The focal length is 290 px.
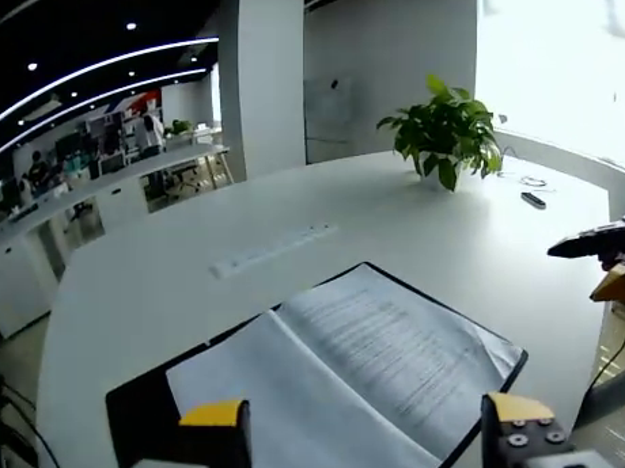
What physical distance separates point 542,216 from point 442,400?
0.737 meters

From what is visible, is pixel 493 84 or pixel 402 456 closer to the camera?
pixel 402 456

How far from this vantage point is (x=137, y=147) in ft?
12.361

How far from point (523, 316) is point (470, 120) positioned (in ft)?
2.107

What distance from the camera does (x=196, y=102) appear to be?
609.4 centimetres

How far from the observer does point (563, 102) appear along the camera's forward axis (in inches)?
55.39

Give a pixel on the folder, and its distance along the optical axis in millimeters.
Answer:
(360,366), 293 millimeters

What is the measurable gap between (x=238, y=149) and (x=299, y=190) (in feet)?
7.017

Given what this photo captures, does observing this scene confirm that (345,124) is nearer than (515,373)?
No

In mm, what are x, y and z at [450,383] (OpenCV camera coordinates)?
(145, 160, 252)

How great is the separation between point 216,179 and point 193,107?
12.912ft

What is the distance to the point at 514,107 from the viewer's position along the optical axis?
177.5 centimetres

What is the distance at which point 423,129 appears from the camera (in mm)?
791

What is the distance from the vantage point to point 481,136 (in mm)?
736

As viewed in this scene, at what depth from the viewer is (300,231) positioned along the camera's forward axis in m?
0.653

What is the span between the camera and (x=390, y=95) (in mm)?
2662

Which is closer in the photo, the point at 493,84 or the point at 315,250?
the point at 315,250

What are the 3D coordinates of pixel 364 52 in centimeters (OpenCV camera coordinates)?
(47.5, -206.2, 271.4)
